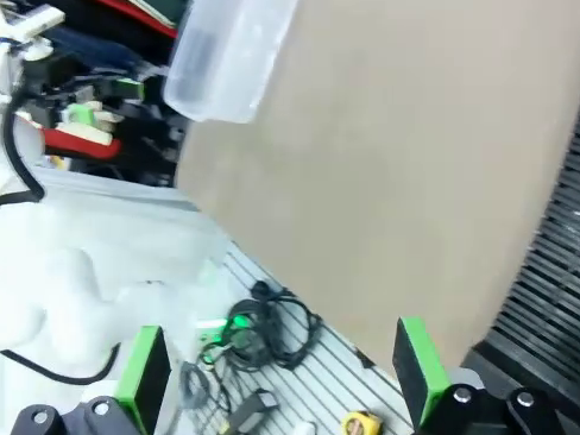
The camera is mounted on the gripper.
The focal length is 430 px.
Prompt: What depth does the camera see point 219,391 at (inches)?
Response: ~35.4 inches

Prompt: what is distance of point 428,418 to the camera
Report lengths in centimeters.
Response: ~9.1 centimeters

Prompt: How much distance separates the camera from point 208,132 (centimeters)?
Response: ~86.0 centimeters

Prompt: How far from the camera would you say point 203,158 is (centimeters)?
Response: ~85.7 centimeters

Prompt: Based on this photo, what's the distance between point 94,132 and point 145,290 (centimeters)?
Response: ~122.0 centimeters

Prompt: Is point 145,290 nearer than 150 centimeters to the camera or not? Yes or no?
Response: Yes

